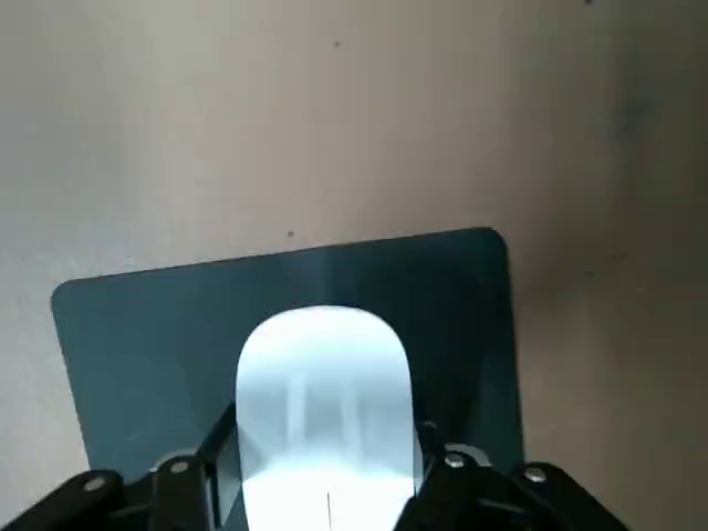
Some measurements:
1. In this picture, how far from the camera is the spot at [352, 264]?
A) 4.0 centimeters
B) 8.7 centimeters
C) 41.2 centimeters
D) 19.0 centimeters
D
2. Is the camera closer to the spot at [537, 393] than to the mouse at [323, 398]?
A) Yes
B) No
B
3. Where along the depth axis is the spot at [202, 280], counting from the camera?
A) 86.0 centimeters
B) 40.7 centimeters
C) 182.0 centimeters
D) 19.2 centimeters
D
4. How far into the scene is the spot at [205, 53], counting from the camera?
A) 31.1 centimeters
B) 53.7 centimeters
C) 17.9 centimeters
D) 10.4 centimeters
C
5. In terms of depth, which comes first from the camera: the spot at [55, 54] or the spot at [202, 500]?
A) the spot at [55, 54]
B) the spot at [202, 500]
B
